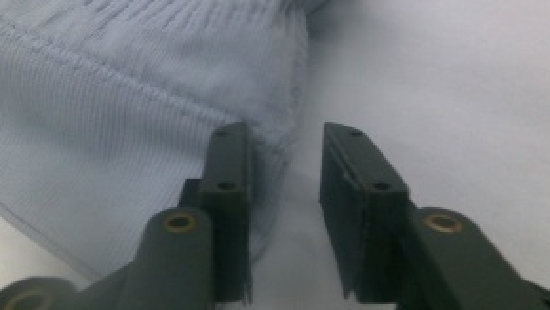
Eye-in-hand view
What's the distance from my viewpoint to the spot at (535, 194)? -> 12.2 centimetres
What's the distance from my viewpoint to the spot at (124, 242)? -> 9.6 centimetres
What's the distance from my viewpoint to the spot at (117, 158)? -> 10.6 centimetres
What's the distance from my viewpoint to the spot at (276, 124)? -> 9.7 centimetres
What's the distance from my viewpoint to the spot at (311, 37)? -> 15.0 centimetres
